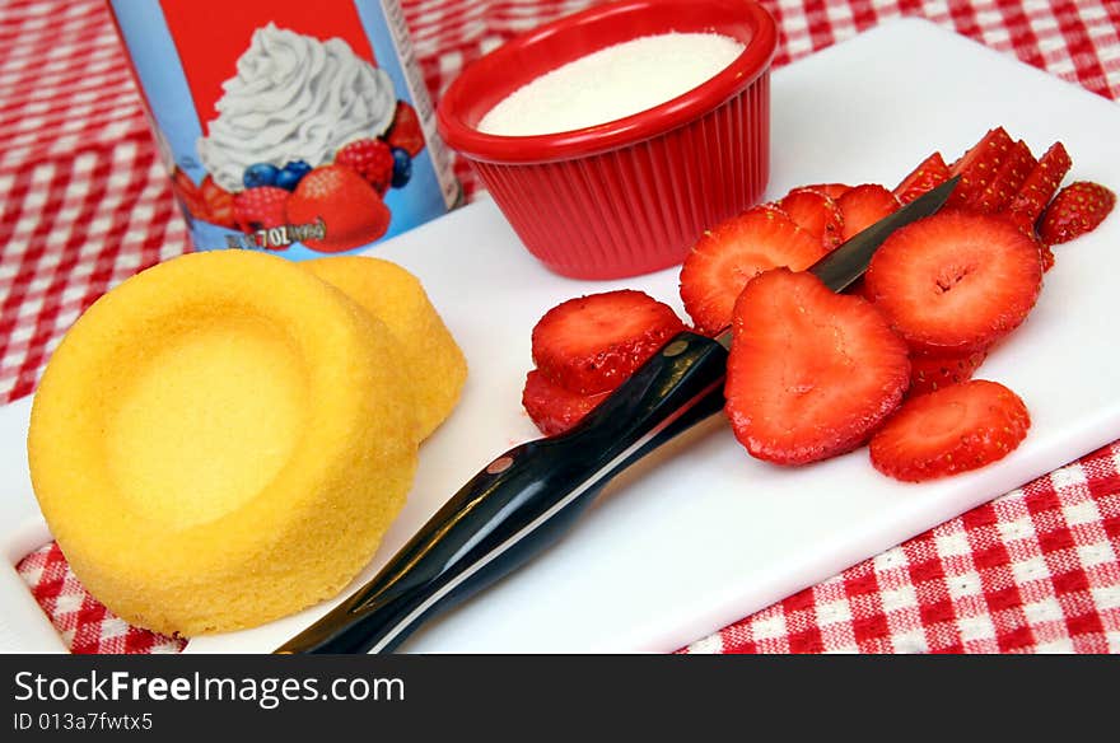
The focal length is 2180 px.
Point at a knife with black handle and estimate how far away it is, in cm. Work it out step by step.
Location: (556, 479)
Edge pixels: (276, 652), (953, 178)
Apparent size = sqrt((953 - 276)**2 + (652 - 178)**2) = 826 px
Physical size ~ 17.2 cm
Depth = focal length * physical size / apparent size = 2180 * 17.2 / 826 = 45.4 cm
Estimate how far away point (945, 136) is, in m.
0.579
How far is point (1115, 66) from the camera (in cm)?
65.1
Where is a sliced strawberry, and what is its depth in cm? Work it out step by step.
Location: (808, 368)
Edge pixels: (791, 271), (824, 457)
Apparent size = sqrt((824 - 791)**2 + (457 - 271)**2) = 189 px
Physical size ~ 4.0 cm
Depth = focal length * physical size / apparent size = 2180 * 4.0 / 189 = 46.1 cm
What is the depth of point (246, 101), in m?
0.586
